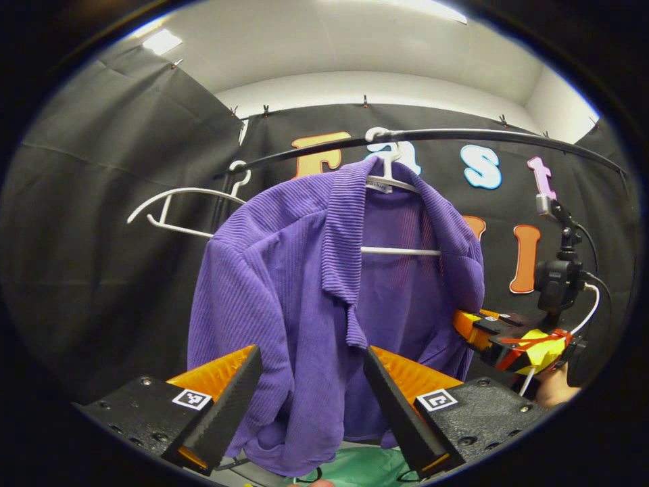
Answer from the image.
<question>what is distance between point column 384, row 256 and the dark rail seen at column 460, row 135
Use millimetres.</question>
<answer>Roughly 215 mm.</answer>
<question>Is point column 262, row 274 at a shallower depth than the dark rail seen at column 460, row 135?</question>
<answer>yes</answer>
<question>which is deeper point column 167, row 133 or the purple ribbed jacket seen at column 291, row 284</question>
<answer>Farther: point column 167, row 133</answer>
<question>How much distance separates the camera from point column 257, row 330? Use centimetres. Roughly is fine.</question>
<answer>About 14 cm from the camera.</answer>
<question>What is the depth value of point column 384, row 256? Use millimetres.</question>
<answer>245 mm from the camera.</answer>
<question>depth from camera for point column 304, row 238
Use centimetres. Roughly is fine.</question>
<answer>I'd estimate 20 cm.</answer>
